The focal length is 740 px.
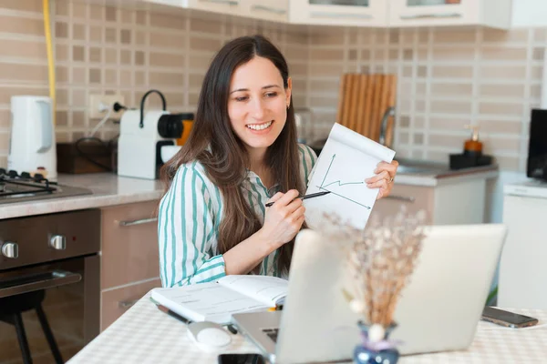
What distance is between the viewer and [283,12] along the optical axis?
3.18 meters

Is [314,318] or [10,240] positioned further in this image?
[10,240]

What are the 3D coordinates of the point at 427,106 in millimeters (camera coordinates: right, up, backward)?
(728, 361, -3498)

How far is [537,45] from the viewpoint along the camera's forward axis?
3186 mm

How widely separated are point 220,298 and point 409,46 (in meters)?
2.44

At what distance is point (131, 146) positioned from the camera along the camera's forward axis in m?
2.77

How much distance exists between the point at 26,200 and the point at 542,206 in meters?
1.85

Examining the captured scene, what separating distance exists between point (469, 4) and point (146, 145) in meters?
1.44

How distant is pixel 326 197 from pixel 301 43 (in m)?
2.24

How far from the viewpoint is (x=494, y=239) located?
3.51 feet

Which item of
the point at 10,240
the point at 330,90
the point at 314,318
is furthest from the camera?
the point at 330,90

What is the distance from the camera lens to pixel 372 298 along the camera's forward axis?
0.91 m

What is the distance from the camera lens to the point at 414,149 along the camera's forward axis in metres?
3.55

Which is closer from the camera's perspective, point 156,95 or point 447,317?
point 447,317

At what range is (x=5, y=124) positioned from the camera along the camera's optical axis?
2.61 m

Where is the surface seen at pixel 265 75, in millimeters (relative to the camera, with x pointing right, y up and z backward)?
(-18, 250, -1734)

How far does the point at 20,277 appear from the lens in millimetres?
2107

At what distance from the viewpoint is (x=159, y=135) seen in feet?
8.91

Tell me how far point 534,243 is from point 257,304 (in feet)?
5.90

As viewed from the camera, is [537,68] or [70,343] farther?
[537,68]

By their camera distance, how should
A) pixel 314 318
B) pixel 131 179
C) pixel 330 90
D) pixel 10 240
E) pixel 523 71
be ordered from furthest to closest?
pixel 330 90, pixel 523 71, pixel 131 179, pixel 10 240, pixel 314 318

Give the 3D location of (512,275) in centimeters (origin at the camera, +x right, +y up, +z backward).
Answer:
(93, -36, -287)

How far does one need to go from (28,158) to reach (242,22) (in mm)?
1308
